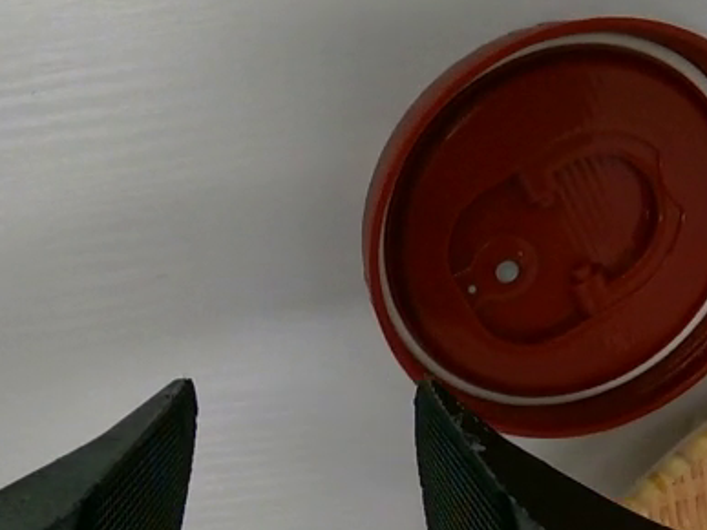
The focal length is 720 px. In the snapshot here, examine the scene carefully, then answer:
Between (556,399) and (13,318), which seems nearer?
(13,318)

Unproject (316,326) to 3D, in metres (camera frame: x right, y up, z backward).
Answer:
(-0.011, -0.018, -0.209)

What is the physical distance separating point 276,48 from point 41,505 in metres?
0.132

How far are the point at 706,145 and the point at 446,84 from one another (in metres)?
0.078

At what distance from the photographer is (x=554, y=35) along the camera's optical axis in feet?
0.584

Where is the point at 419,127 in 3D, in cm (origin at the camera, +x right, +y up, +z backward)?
(1.6, 3.4, -17.8)

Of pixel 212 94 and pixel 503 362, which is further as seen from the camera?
pixel 503 362

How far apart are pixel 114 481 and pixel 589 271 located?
15.6 centimetres

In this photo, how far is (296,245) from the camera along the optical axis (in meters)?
0.201

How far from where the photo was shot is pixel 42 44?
0.573 ft

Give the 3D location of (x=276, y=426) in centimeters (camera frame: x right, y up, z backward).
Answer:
(-2.4, -5.0, -21.8)

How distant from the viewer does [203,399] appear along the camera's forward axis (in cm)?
21.2

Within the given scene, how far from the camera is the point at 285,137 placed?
19.1 centimetres

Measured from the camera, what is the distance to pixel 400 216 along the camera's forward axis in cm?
19.4

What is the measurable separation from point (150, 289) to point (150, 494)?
0.097 metres

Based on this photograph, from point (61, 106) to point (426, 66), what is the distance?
94mm

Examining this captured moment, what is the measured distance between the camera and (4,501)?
84mm

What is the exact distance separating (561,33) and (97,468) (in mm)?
146

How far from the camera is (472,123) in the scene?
188 millimetres

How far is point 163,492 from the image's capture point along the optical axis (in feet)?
0.388

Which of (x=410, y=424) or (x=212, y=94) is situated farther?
(x=410, y=424)
